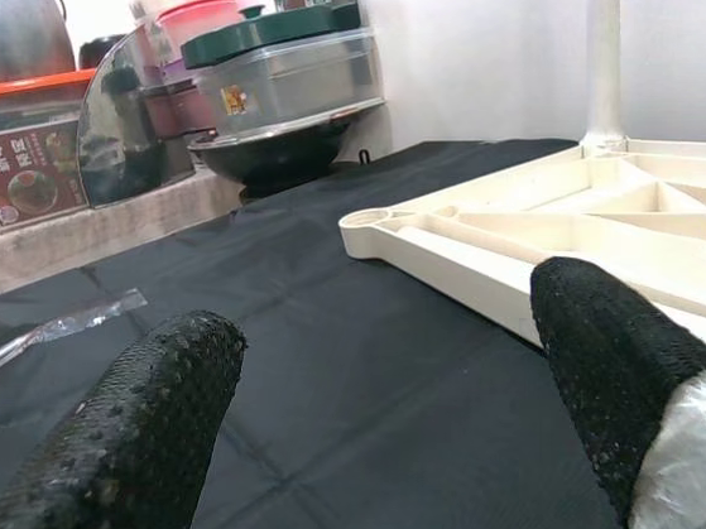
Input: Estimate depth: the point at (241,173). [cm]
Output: It's 102.0cm away.
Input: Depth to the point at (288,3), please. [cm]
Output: Roughly 117.1cm from the viewpoint.
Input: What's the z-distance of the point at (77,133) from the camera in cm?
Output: Looks like 110.6cm.
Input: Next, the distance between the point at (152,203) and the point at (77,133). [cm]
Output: approx 20.4cm
